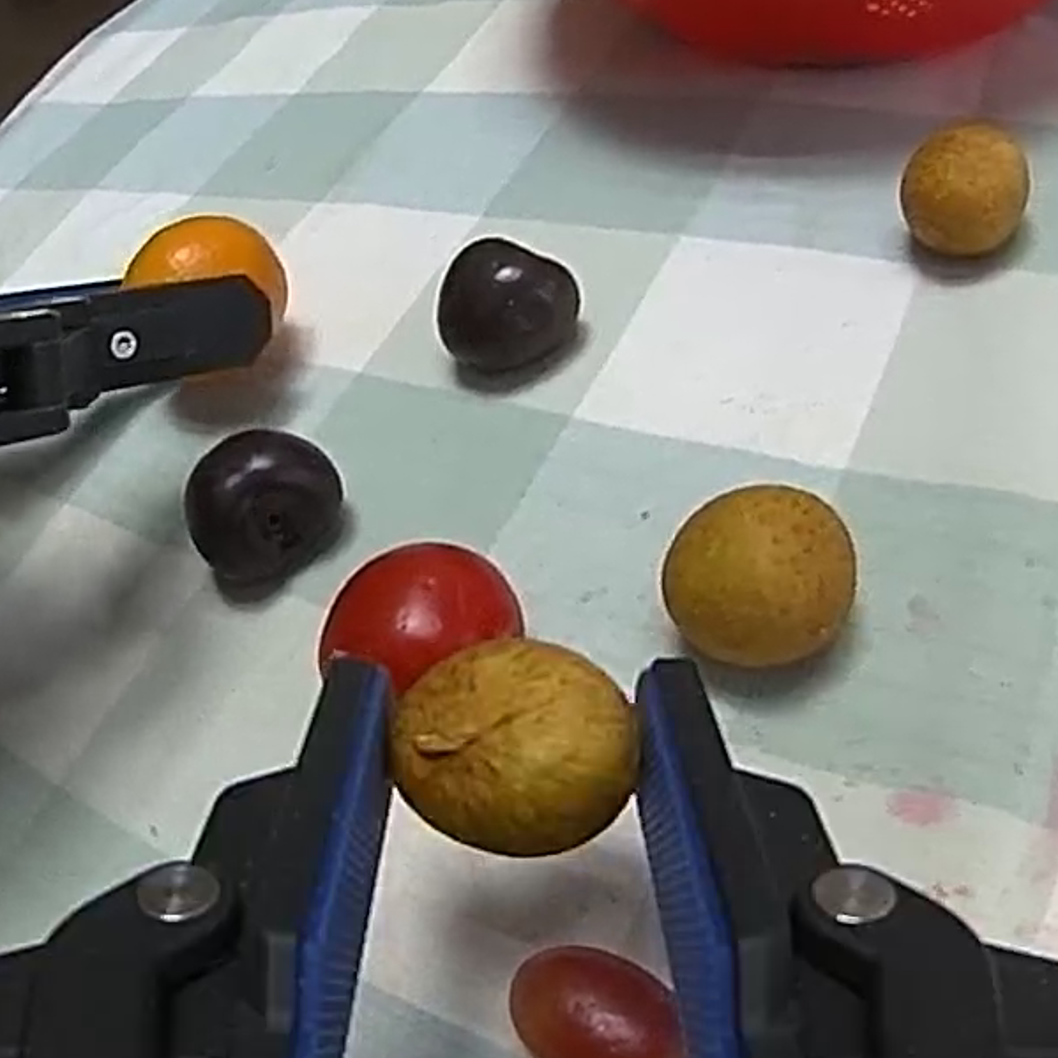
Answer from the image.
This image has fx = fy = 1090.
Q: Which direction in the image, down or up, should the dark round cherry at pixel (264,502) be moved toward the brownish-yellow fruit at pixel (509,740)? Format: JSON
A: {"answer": "down"}
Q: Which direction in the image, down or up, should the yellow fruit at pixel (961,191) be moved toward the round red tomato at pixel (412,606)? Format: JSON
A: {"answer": "down"}
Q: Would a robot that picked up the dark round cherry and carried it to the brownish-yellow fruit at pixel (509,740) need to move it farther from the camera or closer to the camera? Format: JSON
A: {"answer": "closer"}
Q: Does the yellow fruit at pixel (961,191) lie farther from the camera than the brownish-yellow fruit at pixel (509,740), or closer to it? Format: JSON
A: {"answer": "farther"}
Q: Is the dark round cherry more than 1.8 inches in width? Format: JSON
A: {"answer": false}
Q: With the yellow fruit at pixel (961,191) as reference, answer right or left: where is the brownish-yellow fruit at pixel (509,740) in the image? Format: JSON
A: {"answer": "left"}
